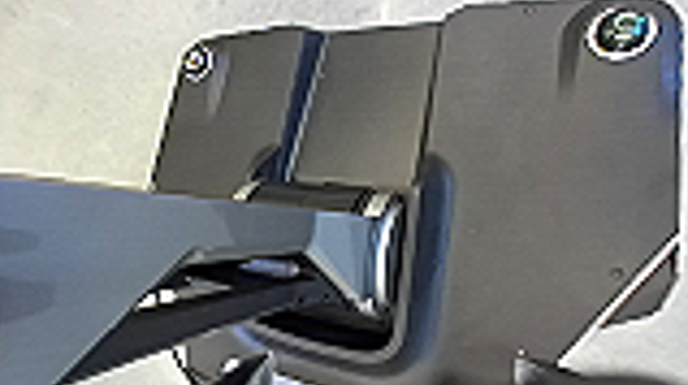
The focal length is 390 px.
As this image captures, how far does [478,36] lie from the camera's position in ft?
1.424

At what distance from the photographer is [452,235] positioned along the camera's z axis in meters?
0.393

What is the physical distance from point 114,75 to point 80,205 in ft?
3.609

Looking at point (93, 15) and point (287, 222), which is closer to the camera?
point (287, 222)

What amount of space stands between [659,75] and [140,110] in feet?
3.384

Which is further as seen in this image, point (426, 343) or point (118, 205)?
point (426, 343)

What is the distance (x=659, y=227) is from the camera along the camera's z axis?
0.338 metres

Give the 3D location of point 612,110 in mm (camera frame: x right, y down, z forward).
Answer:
(253, -78, 371)

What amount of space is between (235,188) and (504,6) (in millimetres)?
389

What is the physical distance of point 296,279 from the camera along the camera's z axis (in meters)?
0.289

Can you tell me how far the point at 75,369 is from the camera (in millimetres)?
134

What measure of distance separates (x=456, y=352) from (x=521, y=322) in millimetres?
65

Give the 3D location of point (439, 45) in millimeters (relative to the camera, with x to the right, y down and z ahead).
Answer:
(111, -172, 456)

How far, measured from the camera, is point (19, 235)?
11.1 cm

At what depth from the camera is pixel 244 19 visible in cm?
91.1

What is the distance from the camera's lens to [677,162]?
1.124ft

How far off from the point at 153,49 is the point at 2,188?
1.037 m

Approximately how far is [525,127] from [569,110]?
42 millimetres

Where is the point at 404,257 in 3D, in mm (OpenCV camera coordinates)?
(57, 62, 372)

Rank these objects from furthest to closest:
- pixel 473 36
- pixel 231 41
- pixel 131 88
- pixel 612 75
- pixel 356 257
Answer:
1. pixel 131 88
2. pixel 231 41
3. pixel 473 36
4. pixel 612 75
5. pixel 356 257

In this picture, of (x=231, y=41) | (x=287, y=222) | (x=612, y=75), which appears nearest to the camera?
(x=287, y=222)

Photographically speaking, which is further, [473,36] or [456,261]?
[473,36]

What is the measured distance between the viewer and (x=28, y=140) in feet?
3.748
